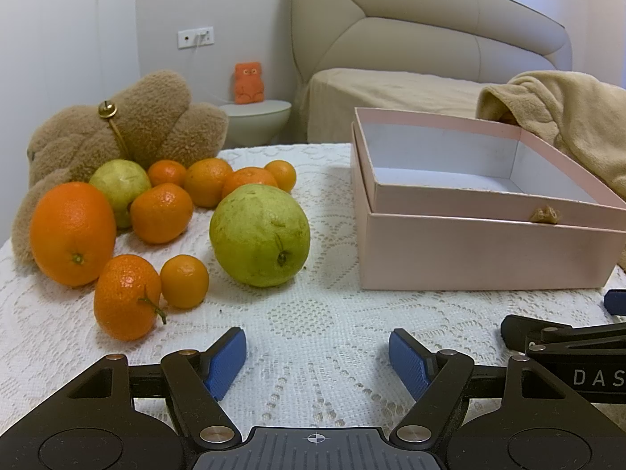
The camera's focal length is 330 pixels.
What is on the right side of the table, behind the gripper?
An open pink box
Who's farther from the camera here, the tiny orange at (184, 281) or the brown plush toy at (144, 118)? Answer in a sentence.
It's the brown plush toy.
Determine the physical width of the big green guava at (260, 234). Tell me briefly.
58 millimetres
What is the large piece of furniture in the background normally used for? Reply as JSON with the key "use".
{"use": "sleeping"}
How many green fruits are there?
Two
